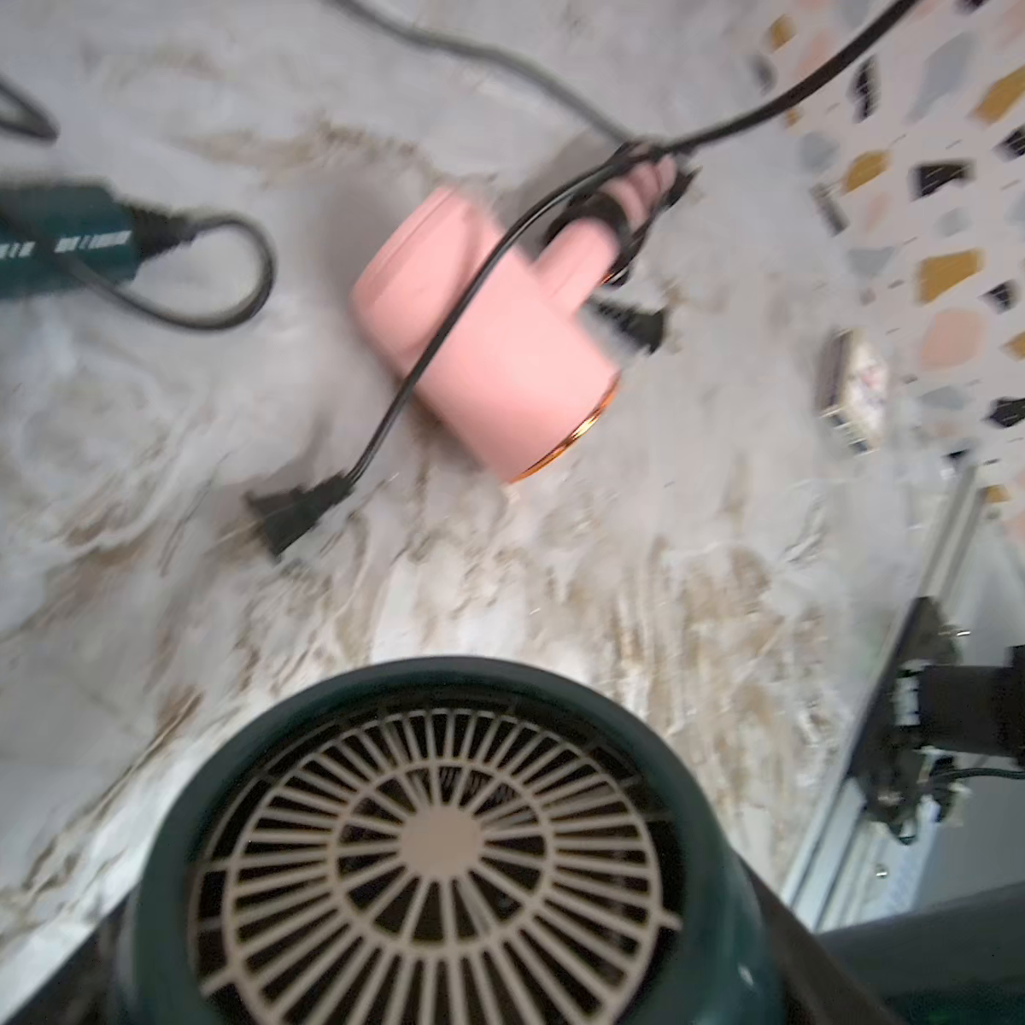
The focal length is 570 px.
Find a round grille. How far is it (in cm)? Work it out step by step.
Pixel: (436, 873)
Endpoints: (210, 858), (669, 858)
Apparent size = 669 − 210 = 459 px
Physical size ≈ 5.6 cm
Depth = focal length × physical size ÷ apparent size = 570 × 5.6 ÷ 459 = 7.0 cm
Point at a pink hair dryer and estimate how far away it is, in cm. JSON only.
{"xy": [517, 382], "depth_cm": 24.9}
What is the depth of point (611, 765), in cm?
8.1
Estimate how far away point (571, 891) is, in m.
0.068
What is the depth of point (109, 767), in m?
0.210
